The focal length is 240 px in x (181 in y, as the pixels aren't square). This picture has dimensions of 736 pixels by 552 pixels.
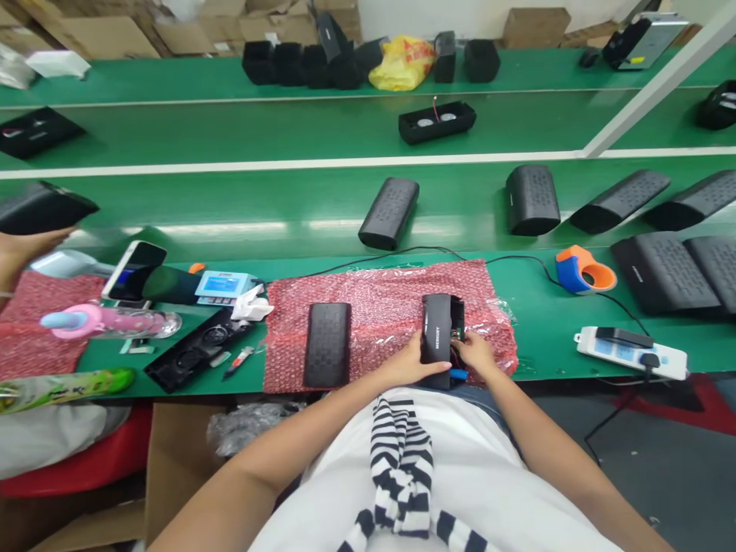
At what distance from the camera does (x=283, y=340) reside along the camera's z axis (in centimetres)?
57.2

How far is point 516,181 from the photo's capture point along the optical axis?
58.2 centimetres

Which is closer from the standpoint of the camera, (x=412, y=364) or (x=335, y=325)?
(x=412, y=364)

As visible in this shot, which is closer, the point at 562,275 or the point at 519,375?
the point at 519,375

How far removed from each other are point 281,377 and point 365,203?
611 millimetres

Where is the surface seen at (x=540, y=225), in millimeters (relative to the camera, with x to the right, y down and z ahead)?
(427, -165, 548)

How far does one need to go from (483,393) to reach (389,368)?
21.0cm

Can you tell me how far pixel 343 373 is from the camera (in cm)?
51.9

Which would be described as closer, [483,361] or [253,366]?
[483,361]

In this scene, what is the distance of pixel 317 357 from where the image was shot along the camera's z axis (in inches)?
20.51

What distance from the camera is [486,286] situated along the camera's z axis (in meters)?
0.55

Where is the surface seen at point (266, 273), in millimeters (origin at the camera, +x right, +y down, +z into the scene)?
(-267, -10, 698)

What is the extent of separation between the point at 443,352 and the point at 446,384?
0.222 ft

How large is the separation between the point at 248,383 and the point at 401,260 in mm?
503

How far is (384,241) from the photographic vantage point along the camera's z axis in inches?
22.56

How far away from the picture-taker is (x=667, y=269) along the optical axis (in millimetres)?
427

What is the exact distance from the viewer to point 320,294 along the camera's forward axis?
1.989 feet

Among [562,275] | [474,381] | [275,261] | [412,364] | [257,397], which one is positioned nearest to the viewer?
[412,364]

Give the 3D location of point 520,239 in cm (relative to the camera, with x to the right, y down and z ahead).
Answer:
(41.9, -13.3, 61.5)

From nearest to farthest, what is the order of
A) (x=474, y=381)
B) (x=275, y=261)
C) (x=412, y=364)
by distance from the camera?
(x=412, y=364) → (x=474, y=381) → (x=275, y=261)

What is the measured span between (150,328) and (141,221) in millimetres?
478

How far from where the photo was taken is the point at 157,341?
2.107 ft

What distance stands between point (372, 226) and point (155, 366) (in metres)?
0.62
